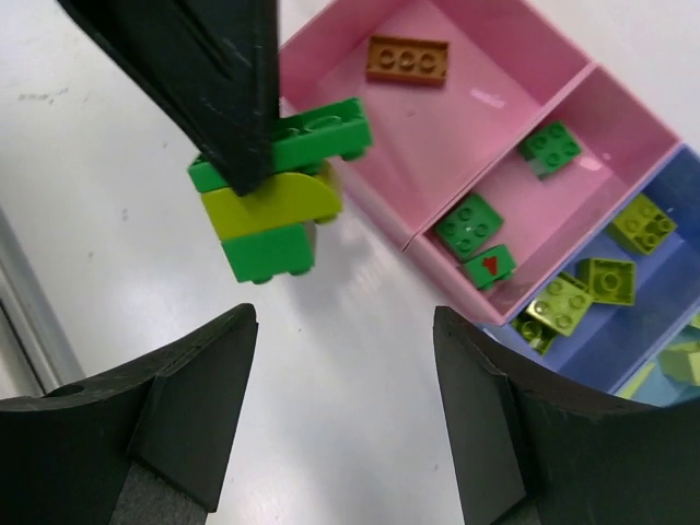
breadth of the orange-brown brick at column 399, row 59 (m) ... 0.034
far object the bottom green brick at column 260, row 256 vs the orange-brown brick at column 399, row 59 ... orange-brown brick
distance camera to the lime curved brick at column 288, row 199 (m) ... 0.151
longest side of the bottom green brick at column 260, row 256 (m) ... 0.033
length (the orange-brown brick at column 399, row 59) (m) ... 0.062
